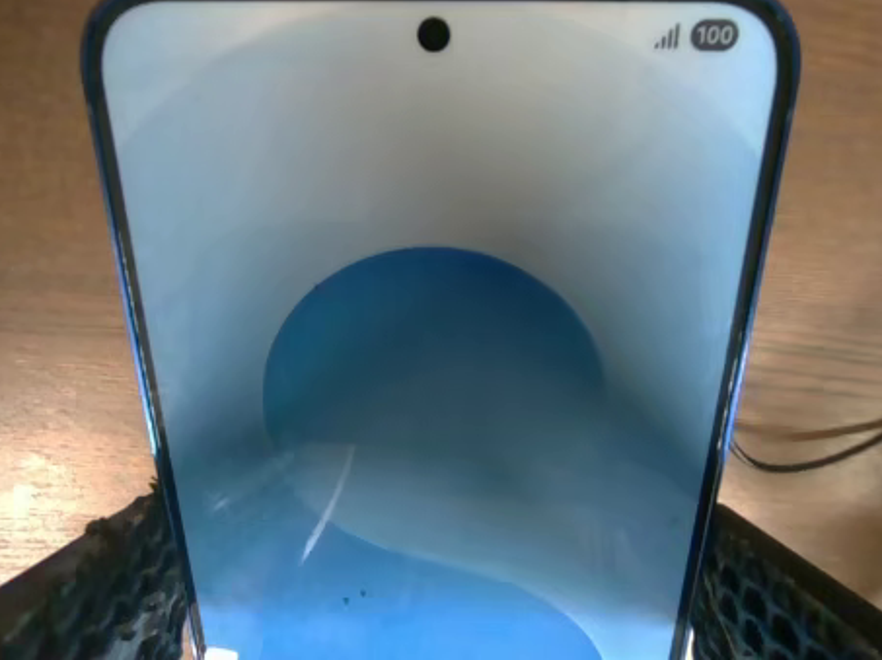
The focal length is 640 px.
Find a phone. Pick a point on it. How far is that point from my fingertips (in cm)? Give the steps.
Where the fingertips would meet: at (444, 534), depth: about 9.5 cm
Phone: at (439, 170), depth: about 7.4 cm
Forward = object depth - fingertip depth = 7.4 - 9.5 = -2.1 cm
Right of the fingertips: about 0.0 cm
Down from the fingertips: about -5.0 cm
Distance = sqrt(forward^2 + right^2 + down^2) = sqrt((-2.1)^2 + 0.0^2 + (-5.0)^2) = 5.4 cm
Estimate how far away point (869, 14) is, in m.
0.300
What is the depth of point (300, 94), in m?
0.072
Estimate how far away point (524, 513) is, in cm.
8.9
